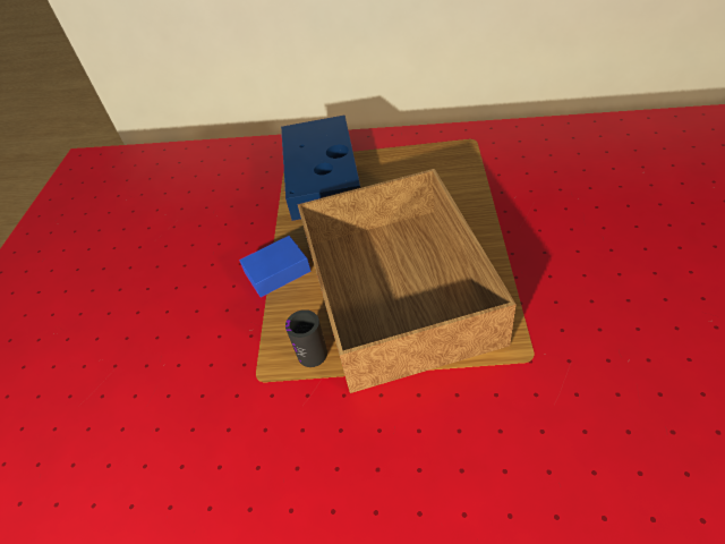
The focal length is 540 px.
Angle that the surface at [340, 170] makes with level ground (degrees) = 0
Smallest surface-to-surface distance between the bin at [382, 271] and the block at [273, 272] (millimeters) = 6
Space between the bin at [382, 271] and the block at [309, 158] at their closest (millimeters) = 45
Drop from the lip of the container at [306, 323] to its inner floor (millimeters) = 54
